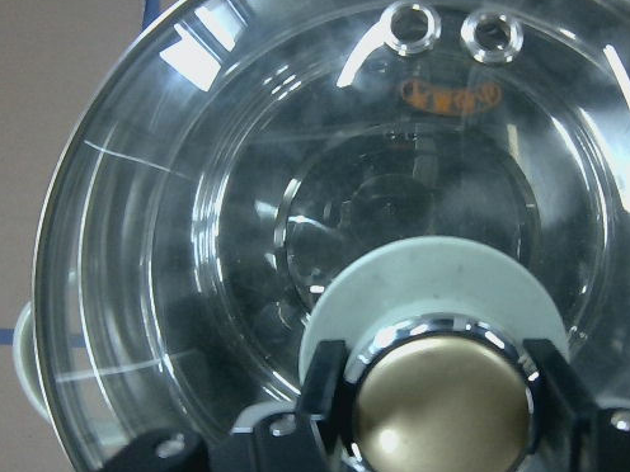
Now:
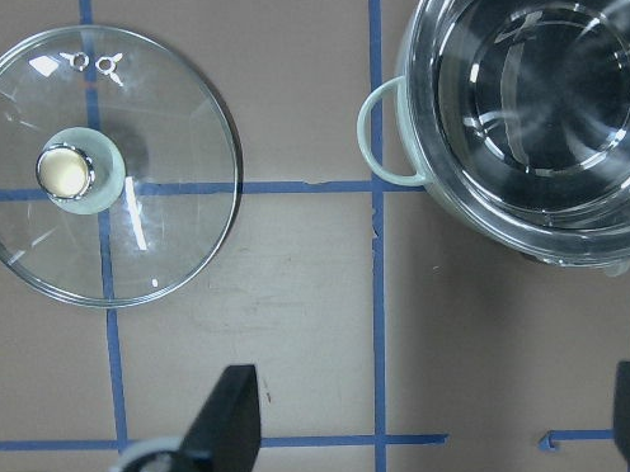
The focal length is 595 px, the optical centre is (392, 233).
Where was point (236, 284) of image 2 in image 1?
out of view
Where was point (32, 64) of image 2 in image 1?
out of view
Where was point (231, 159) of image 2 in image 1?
out of view
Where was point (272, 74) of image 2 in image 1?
out of view
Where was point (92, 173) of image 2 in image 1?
out of view
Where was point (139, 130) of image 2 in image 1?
out of view
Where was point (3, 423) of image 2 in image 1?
out of view
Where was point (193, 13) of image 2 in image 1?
out of view
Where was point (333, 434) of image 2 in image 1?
out of view
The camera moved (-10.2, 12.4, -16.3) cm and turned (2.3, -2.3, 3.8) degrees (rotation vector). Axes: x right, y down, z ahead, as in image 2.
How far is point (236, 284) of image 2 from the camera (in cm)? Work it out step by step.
Match in image 1: out of view, so can't triangulate
Depth: about 51.1 cm
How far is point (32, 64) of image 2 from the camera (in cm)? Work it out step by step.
Match in image 1: out of view, so can't triangulate
Depth: about 47.3 cm
